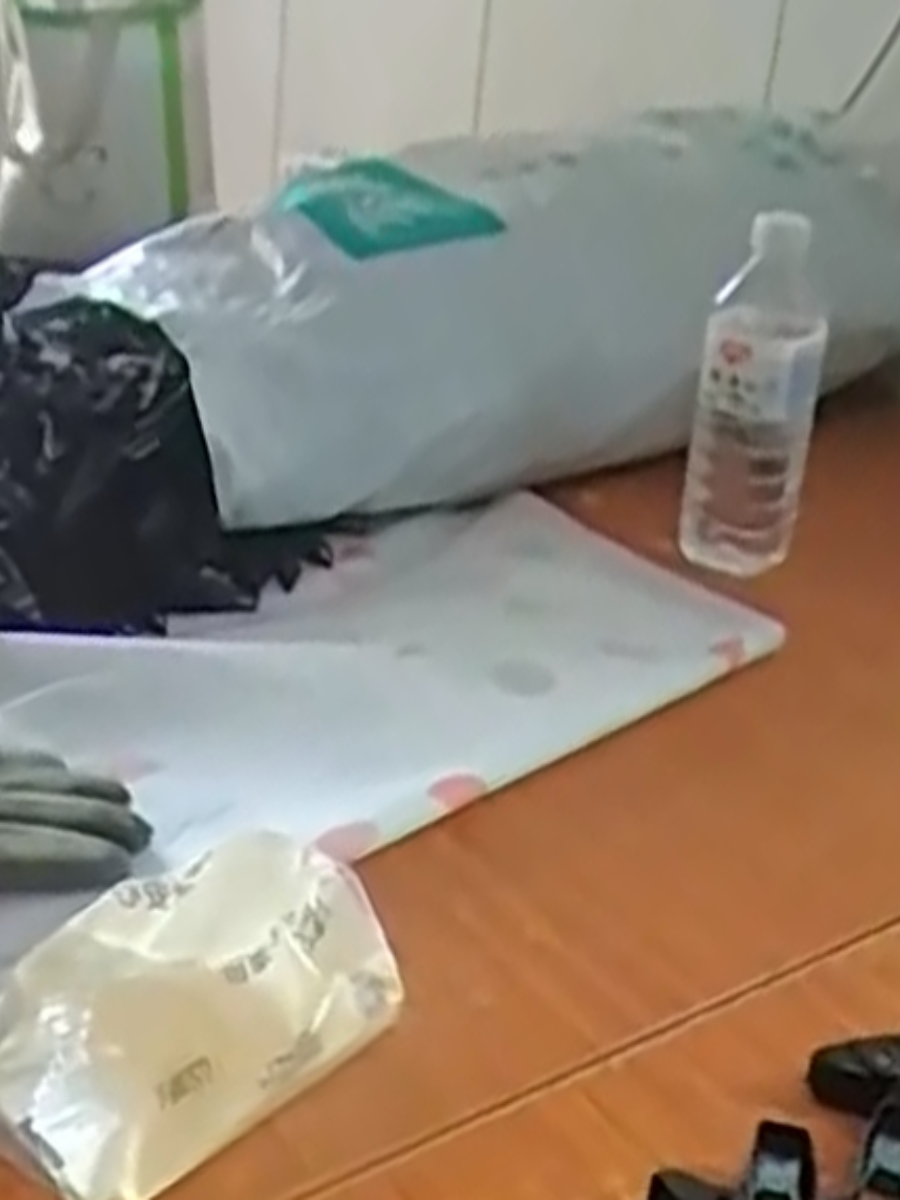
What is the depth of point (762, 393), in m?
0.924
